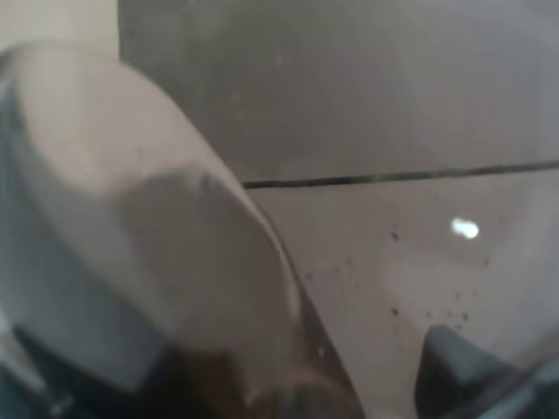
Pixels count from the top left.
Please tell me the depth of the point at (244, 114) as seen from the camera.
342 mm.
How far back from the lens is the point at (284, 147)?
348 mm.
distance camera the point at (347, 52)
329 mm.
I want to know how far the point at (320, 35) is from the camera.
330 mm.
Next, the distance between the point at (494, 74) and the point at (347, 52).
87 mm.
